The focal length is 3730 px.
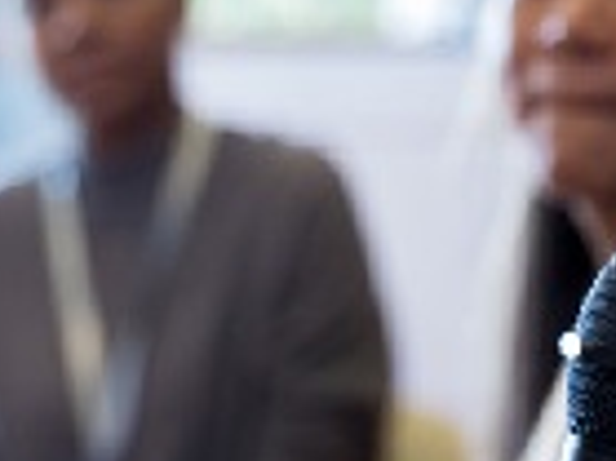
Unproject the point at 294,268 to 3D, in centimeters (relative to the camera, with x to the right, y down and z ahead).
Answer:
(-1, 4, 389)

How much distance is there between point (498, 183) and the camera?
6.57m

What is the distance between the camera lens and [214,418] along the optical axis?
12.6 ft

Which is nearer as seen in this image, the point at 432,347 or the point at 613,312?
the point at 613,312

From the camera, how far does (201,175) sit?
12.9 feet

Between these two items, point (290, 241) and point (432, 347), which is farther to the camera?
point (432, 347)

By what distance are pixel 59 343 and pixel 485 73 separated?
0.80 meters

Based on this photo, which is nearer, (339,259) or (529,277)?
(529,277)

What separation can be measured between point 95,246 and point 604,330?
116 inches

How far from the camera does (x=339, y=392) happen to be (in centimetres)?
384

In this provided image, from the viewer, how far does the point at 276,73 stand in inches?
260

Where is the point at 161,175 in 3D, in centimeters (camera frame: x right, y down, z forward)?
(-15, -6, 394)

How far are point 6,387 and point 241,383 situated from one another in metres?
0.25

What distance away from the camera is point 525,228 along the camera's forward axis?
112 inches

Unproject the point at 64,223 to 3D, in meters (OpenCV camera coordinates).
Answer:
(-0.26, -0.01, 3.94)

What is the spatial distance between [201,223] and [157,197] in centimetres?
6

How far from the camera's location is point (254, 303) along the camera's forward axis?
3.87m

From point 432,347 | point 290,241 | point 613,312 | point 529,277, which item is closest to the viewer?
point 613,312

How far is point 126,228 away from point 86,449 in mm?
237

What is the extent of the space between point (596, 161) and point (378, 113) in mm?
3957

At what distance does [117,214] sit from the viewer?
154 inches

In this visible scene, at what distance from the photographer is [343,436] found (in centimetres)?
383

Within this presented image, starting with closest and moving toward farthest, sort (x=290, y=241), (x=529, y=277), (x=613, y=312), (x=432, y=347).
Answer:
(x=613, y=312) → (x=529, y=277) → (x=290, y=241) → (x=432, y=347)
